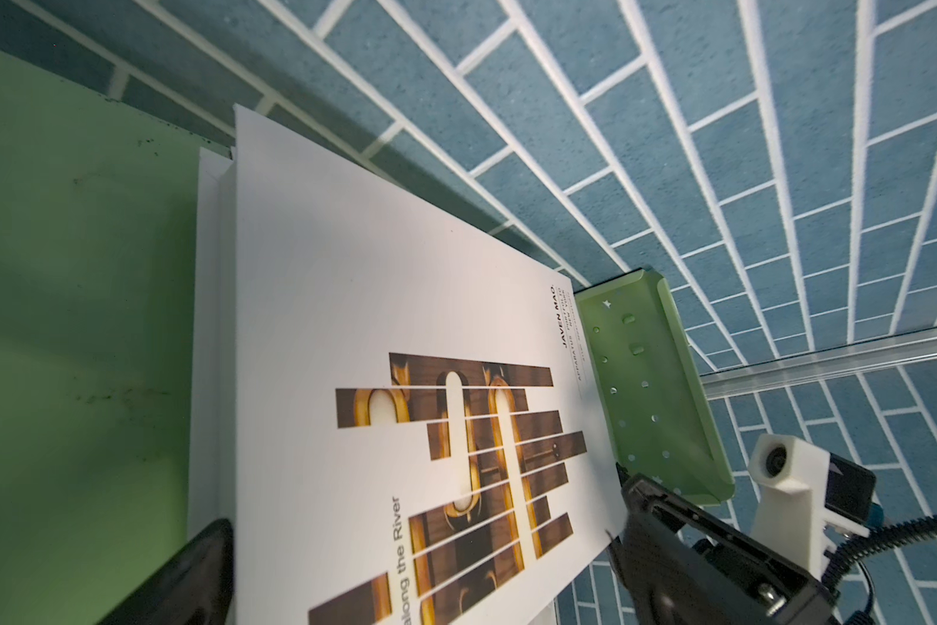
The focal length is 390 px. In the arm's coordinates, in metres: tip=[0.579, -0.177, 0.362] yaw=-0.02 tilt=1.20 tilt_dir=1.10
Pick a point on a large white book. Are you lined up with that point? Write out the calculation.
Large white book: at (403, 450)
Spot straight below the gripper: (341, 526)
Error right in the image ≈ 0.027 m
Error up in the image ≈ 0.024 m
Image right, in the arm's axes = (cos(yaw), sin(yaw)) = (cos(-0.02), sin(-0.02)) = (1.000, -0.020)
Image up, in the arm's axes = (-sin(yaw), cos(yaw)) = (0.020, 1.000)
Move = error right × image right + error up × image up = 0.027 × (1.000, -0.020) + 0.024 × (0.020, 1.000) = (0.027, 0.023) m
Goal = tip + move = (0.579, -0.177) + (0.027, 0.023) = (0.606, -0.154) m
Distance to move = √(0.027² + 0.023²) = 0.035 m
Lined up (within 0.02 m)? 0.035 ≥ 0.02, so no
